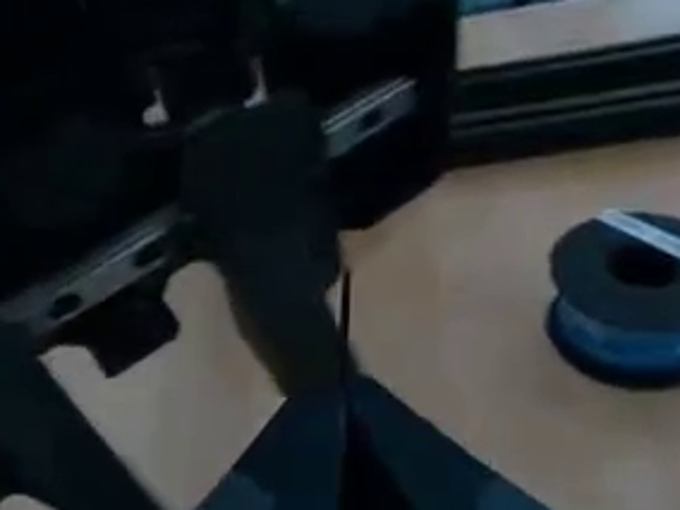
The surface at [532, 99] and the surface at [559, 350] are 191 mm apart.
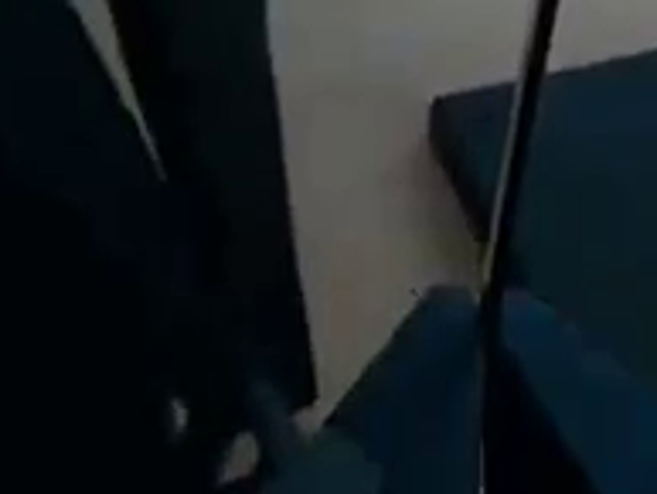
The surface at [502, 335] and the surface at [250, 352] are 43 mm apart.
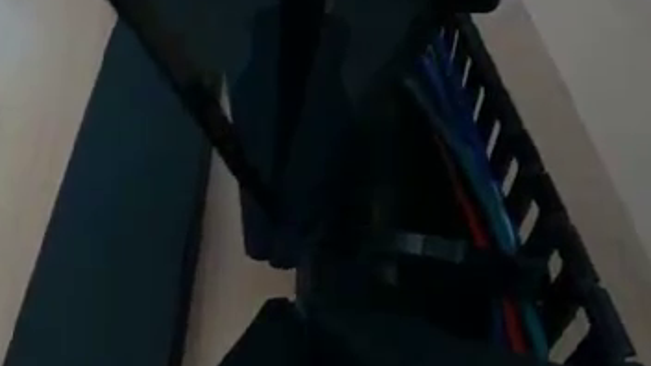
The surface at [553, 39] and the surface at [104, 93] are 168 mm apart.
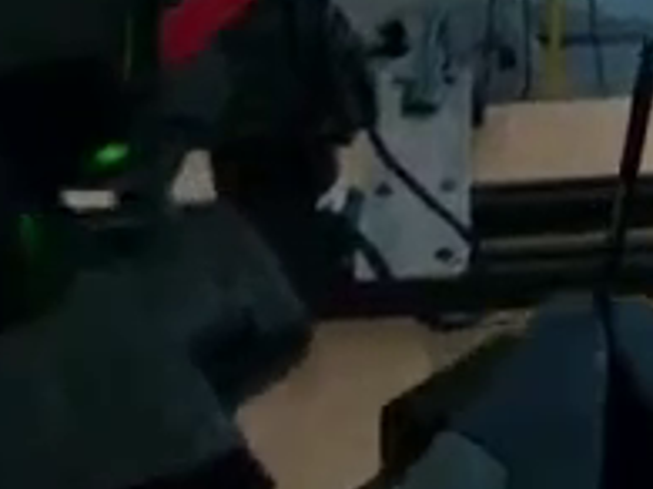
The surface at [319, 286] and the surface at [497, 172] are 128 mm apart.
